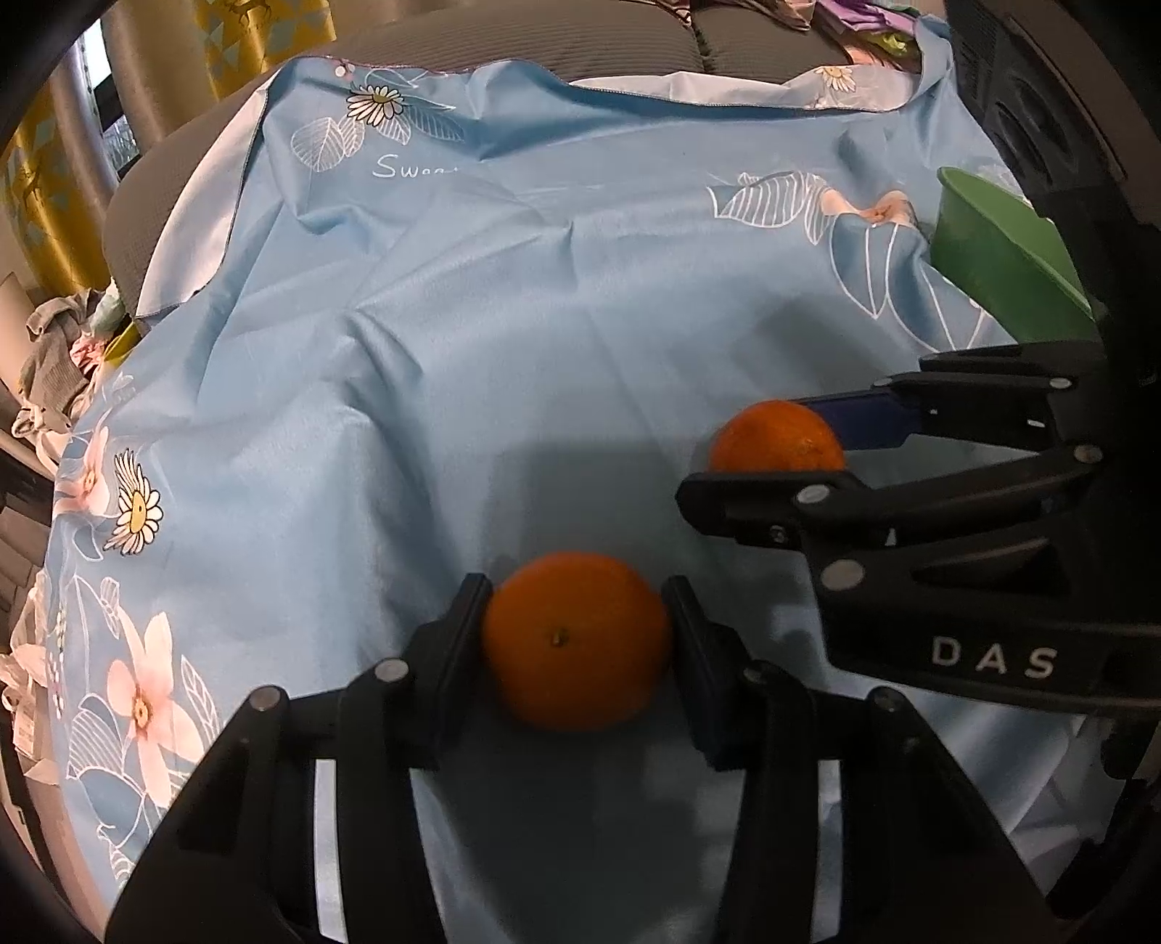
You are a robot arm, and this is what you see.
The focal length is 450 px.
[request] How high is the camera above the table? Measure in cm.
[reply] The camera is at 13.1 cm.
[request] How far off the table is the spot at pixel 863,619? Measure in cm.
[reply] It's 7.7 cm up.
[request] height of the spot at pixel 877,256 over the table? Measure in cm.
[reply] Its height is 2.3 cm.
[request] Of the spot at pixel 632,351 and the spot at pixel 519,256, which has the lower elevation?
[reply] The spot at pixel 632,351 is lower.
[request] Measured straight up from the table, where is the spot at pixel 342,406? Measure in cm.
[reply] It's 3.3 cm up.
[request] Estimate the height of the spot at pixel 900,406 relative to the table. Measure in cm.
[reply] It's 4.4 cm up.
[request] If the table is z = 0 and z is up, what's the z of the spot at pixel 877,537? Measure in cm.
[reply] Its height is 6.5 cm.
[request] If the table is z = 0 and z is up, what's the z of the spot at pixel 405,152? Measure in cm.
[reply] It's 1.6 cm up.
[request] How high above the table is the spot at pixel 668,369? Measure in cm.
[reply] It's 0.0 cm up.
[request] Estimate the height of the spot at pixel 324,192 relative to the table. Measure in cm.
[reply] Its height is 2.3 cm.
